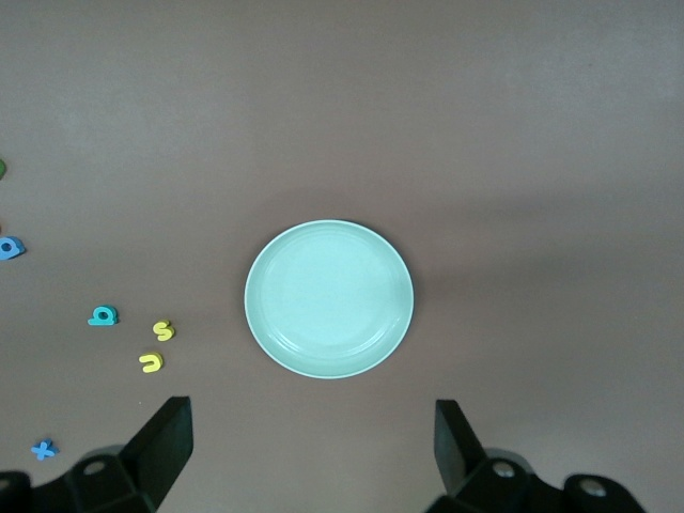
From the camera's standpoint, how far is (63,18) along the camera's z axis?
1.395ft

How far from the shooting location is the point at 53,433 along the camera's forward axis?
0.553m

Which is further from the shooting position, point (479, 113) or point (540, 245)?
point (540, 245)

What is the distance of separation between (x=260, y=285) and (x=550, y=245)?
0.353 m

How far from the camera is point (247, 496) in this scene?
0.586m

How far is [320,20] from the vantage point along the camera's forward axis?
0.430m

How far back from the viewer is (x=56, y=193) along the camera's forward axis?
0.471m

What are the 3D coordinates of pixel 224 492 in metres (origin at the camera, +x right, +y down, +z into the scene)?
(-0.170, 0.333, 0.584)

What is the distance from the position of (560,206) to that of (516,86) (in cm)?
14.8

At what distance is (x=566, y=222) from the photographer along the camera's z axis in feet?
1.607

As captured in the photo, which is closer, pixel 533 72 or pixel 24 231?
pixel 533 72

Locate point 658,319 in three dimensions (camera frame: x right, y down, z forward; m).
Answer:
(0.402, 0.078, 0.523)

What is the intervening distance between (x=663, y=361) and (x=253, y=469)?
570 millimetres

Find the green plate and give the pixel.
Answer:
(328, 297)

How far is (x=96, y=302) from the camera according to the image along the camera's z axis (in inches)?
19.96

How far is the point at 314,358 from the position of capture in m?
0.522

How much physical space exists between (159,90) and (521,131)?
0.401 m

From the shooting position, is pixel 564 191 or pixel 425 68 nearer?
pixel 425 68
